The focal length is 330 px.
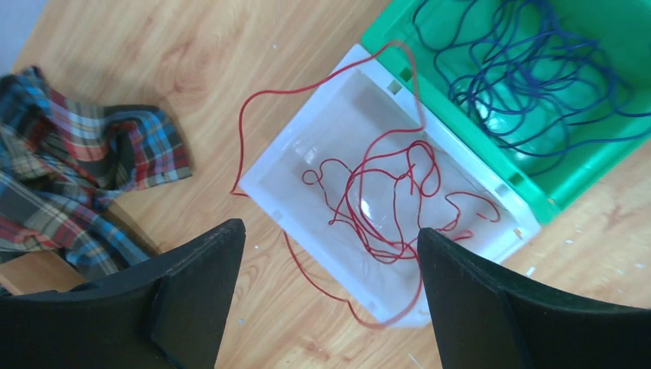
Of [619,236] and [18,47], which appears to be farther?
[18,47]

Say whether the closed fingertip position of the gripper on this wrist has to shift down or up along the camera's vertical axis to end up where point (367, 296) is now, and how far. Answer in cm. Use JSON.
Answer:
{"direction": "down", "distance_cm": 5.5}

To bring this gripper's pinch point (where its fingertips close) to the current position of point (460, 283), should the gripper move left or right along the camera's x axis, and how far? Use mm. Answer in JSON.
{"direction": "right", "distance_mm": 39}

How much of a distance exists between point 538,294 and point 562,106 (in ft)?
0.755

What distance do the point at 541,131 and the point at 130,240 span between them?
1.228 ft

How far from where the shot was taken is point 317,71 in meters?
0.280

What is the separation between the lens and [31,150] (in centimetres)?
28.0

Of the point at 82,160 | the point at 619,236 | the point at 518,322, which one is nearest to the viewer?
the point at 518,322

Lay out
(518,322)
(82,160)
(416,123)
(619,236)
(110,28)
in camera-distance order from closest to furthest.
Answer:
(518,322) < (416,123) < (619,236) < (82,160) < (110,28)

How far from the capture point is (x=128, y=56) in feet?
1.009

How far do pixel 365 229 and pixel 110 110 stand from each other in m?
0.231

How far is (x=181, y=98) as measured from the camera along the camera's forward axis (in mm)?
306

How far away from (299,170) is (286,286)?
0.114m

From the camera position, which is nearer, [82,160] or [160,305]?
[160,305]

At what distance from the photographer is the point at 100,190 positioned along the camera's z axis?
0.312 meters

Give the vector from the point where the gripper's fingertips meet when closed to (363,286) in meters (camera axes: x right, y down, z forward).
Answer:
(0.022, 0.048, 0.076)

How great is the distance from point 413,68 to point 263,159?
0.109 metres

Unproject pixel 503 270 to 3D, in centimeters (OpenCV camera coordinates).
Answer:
(4.9, 2.3, 9.4)

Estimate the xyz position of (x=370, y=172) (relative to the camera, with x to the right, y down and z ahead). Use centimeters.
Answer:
(3.3, -1.3, 28.4)

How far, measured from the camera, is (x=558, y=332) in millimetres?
55

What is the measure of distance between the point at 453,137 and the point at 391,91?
0.046 meters

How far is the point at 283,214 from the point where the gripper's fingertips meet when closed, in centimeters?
8.2

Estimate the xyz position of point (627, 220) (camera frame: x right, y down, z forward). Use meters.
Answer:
(0.232, 0.025, 0.257)

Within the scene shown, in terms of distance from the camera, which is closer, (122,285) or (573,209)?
(122,285)

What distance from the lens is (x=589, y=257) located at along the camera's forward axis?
267mm

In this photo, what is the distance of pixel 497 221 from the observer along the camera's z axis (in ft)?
0.807

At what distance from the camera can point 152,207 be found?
330 mm
